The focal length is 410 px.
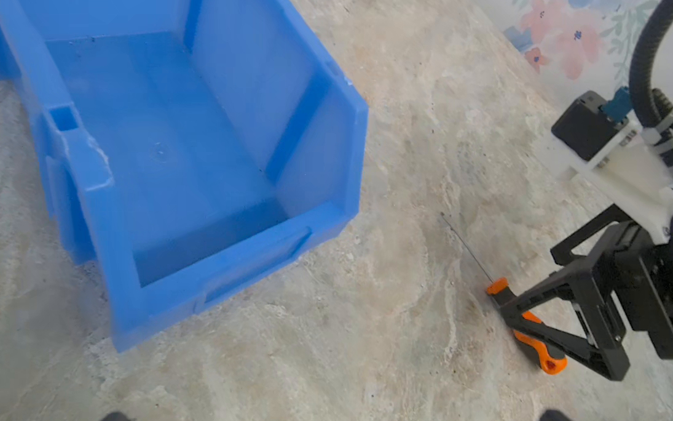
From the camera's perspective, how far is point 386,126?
1.344 ft

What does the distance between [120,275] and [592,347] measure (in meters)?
0.275

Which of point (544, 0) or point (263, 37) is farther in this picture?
point (544, 0)

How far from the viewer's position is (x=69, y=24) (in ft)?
0.967

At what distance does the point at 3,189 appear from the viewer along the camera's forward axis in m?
0.239

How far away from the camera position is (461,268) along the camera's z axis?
1.196 ft

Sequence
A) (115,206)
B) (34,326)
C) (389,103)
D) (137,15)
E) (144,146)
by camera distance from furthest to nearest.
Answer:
(389,103)
(137,15)
(144,146)
(34,326)
(115,206)

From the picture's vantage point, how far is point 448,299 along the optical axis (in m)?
0.342

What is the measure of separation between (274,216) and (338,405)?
126 mm

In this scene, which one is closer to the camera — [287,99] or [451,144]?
[287,99]

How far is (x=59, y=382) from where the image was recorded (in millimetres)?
209

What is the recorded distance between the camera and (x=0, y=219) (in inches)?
9.11

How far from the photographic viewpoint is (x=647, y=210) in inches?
9.81

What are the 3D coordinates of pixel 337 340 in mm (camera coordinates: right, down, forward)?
(1, 82, 284)

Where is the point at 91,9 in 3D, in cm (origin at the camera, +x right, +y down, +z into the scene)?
(-17.8, -13.7, 29.5)

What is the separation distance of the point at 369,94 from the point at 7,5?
1.010ft

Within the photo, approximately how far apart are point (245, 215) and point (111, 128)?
0.107 metres

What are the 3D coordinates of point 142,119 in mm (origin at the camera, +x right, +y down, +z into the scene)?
(-140, -61, 296)

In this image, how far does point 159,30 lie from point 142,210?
0.157m

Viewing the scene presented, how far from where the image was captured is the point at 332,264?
0.309m

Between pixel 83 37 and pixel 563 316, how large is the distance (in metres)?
0.463

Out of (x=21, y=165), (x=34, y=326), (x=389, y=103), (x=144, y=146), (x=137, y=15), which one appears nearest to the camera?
(x=34, y=326)

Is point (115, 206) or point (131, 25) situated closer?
point (115, 206)
